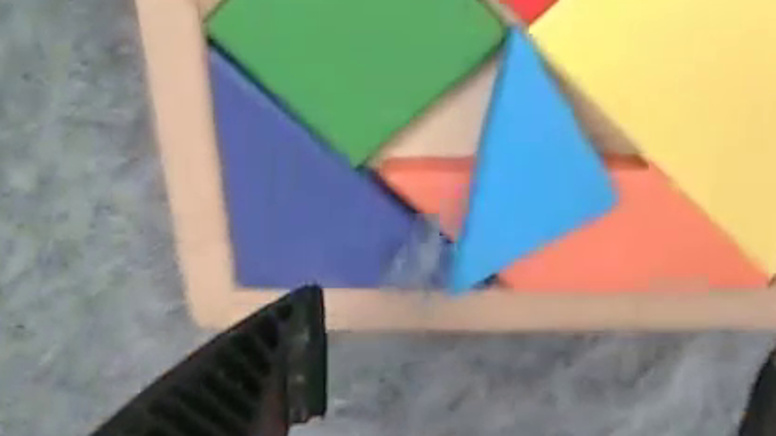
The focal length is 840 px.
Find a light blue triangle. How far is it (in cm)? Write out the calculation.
Location: (531, 173)
Opposite edges: (477, 158), (615, 193)
Span in pixels = sqrt((615 - 477)^2 + (193 - 158)^2) = 142 px
True span: about 2.6 cm
Depth = focal length * true span / span in pixels = 840 * 2.6 / 142 = 15.4 cm
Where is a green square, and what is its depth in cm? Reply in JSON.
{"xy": [352, 17], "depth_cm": 13.5}
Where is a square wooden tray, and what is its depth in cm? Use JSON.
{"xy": [174, 109], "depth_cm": 14.4}
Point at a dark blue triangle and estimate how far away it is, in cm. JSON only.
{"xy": [287, 201], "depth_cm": 15.2}
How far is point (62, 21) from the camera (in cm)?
14.7
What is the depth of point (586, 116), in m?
0.14
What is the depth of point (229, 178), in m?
0.15
